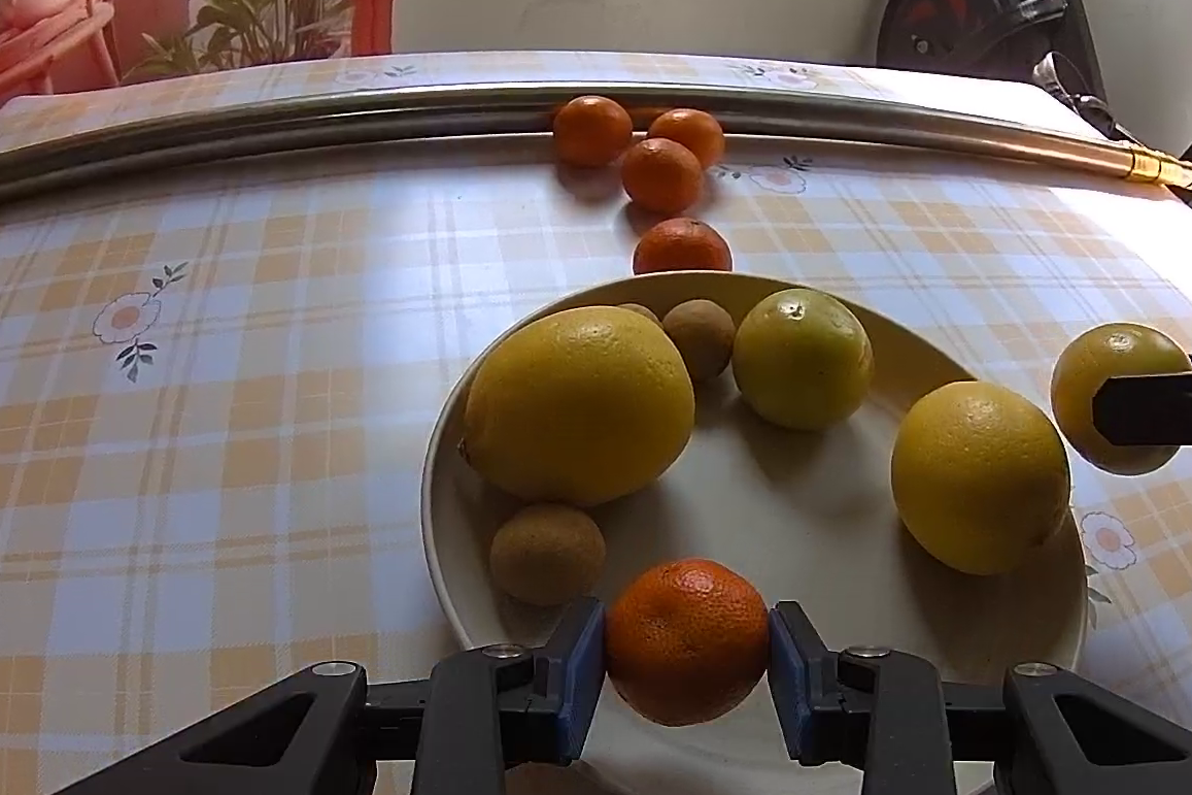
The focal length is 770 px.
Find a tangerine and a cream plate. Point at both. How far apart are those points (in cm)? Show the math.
Tangerine: pixel (687, 637), depth ≈ 13.9 cm
Cream plate: pixel (783, 789), depth ≈ 17.0 cm
Offset across the image ≈ 5.3 cm
Depth offset = 17.0 − 13.9 = 3.1 cm
Distance = √(offset across the image² + depth offset²) = √(5.3² + 3.1²) = 6.1 cm
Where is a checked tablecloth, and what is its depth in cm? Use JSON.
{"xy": [182, 408], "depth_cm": 22.7}
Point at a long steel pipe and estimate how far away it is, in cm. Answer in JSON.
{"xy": [285, 125], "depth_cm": 32.7}
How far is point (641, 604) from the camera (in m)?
0.146
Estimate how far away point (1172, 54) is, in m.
1.058
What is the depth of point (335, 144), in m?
0.343
